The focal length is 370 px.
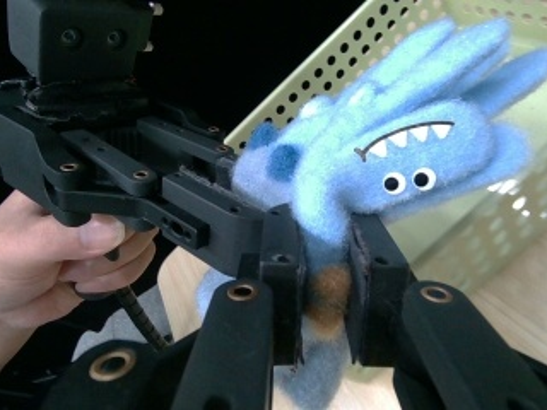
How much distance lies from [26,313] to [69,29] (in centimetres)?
14.3

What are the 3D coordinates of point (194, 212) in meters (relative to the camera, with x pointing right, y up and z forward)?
(-0.026, -0.003, 0.123)

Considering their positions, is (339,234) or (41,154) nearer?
(339,234)

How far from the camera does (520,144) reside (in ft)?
0.275

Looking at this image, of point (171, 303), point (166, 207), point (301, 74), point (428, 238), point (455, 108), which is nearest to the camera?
point (455, 108)

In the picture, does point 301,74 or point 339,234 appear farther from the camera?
point 301,74

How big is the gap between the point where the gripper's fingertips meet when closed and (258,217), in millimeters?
16

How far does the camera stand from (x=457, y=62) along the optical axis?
0.287 ft

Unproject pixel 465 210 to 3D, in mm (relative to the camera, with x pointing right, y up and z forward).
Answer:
(133, -4, 253)

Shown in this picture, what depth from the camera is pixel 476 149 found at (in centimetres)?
8.1

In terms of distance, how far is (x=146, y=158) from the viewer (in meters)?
0.178

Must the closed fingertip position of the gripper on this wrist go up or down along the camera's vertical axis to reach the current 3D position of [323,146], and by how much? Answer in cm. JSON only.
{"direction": "up", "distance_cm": 2.3}

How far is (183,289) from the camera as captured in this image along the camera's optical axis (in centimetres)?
38.5

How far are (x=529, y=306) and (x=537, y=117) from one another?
135 mm

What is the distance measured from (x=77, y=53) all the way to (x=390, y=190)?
5.81 inches

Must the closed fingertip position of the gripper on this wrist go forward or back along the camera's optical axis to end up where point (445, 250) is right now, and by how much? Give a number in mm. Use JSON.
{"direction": "forward", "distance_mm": 60}

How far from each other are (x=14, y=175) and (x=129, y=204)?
6.1cm

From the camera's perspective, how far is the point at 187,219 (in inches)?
4.79

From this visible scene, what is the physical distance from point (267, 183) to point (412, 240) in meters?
0.172

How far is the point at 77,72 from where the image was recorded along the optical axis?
166 mm

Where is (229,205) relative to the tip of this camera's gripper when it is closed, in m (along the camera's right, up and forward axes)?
(-0.024, 0.008, 0.006)

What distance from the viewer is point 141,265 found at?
204 millimetres

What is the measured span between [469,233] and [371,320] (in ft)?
0.404

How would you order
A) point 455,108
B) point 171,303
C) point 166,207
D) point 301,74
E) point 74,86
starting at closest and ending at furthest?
point 455,108, point 166,207, point 74,86, point 301,74, point 171,303

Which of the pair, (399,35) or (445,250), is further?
(399,35)

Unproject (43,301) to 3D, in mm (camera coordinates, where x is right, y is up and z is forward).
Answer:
(-120, -50, 194)

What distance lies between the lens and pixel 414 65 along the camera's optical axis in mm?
95
